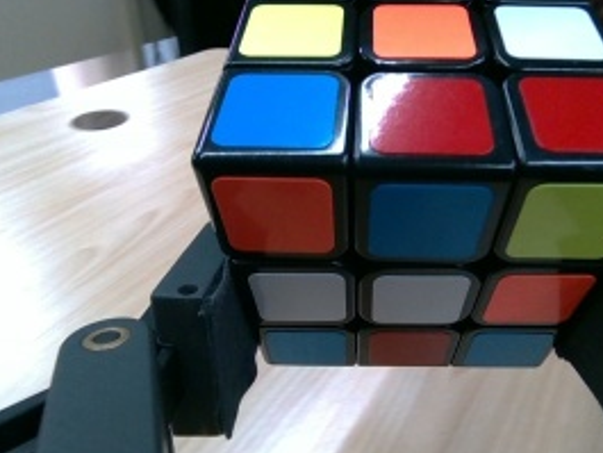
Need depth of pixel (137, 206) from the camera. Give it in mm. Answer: Approximately 352 mm
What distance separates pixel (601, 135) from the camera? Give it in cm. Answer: Approximately 6.1 cm
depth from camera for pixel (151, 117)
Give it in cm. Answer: Approximately 48.6 cm
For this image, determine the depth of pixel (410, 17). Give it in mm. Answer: Approximately 78 mm
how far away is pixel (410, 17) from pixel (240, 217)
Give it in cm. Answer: Approximately 4.2 cm
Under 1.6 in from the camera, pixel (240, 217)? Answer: No
